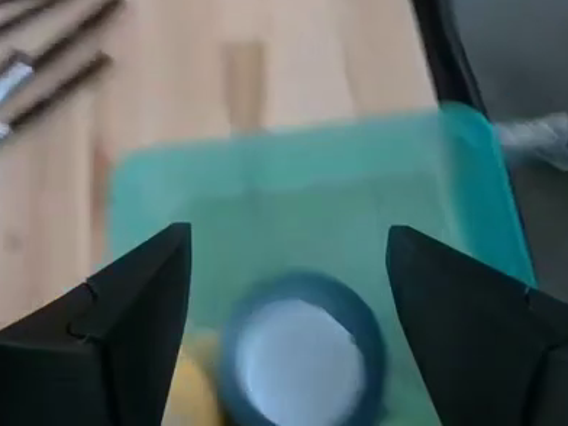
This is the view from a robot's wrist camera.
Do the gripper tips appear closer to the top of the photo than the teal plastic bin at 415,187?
no
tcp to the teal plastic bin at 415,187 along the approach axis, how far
0.166 m
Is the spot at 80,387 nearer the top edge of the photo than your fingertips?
no
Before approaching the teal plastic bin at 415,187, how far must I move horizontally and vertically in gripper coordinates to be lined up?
right 0.093 m, down 0.051 m
